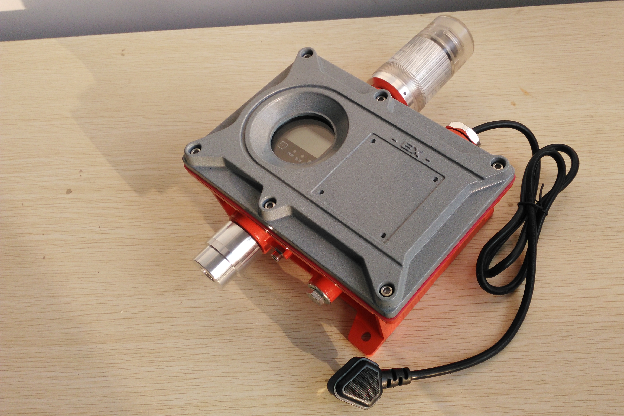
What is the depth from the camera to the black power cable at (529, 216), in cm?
48.1
